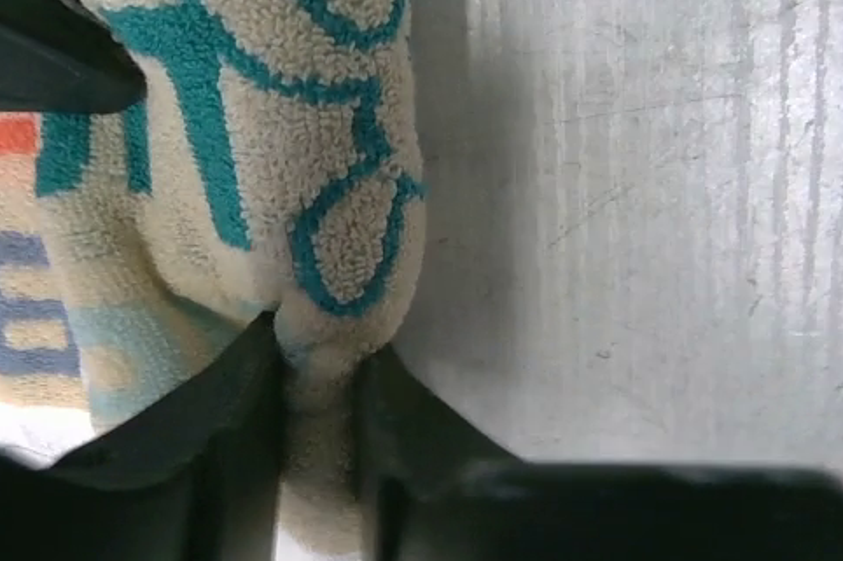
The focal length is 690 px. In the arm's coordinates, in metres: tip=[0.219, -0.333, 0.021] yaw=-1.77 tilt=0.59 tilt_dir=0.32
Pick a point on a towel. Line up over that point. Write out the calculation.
Towel: at (20, 257)
Spot straight below the gripper: (333, 317)
Gap right in the image ≈ -0.077 m
Gap up in the image ≈ 0.009 m
Image right, in the arm's axes = (cos(yaw), sin(yaw)) = (cos(-1.77), sin(-1.77)) = (-0.198, -0.980)
Image up, in the arm's axes = (-sin(yaw), cos(yaw)) = (0.980, -0.198)
Move = gap right × image right + gap up × image up = -0.077 × (-0.198, -0.980) + 0.009 × (0.980, -0.198) = (0.024, 0.074) m
New position = tip + move = (0.219, -0.333) + (0.024, 0.074) = (0.243, -0.259) m
Length of the move = √(0.024² + 0.074²) = 0.078 m
Lined up before the move (within 0.02 m)? 0.078 ≥ 0.02, so no
